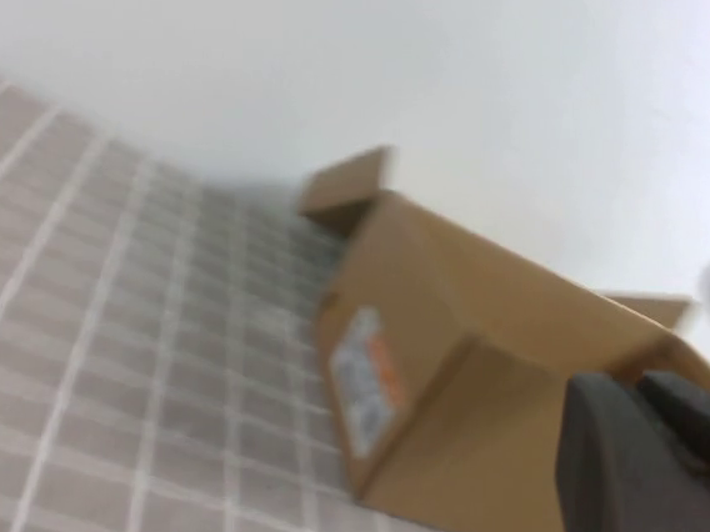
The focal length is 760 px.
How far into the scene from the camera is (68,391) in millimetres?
395

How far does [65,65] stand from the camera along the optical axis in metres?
0.703

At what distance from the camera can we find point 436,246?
60.1cm

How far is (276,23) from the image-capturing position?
0.710m

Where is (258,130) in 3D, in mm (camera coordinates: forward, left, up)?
(752, 96, 135)

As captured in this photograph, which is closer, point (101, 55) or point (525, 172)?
point (101, 55)

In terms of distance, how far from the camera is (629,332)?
673 millimetres

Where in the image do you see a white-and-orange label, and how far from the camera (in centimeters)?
(366, 377), 48.7 centimeters

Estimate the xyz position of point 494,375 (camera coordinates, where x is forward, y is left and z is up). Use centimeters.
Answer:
(41.0, -7.5, -5.9)

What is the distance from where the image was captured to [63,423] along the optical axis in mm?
373

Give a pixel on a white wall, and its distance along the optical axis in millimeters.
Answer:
[443, 60], 742 millimeters

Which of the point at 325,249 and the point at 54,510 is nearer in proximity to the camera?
the point at 54,510

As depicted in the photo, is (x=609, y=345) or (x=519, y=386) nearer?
(x=519, y=386)

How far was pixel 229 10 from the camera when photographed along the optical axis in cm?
70.0

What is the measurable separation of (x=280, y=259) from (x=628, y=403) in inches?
24.66

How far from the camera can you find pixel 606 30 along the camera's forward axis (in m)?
0.747

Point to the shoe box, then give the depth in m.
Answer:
(468, 321), 0.423 m

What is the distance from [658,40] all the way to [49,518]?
2.270 feet

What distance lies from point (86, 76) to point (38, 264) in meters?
0.295

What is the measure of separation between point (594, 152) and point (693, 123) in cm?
10.4
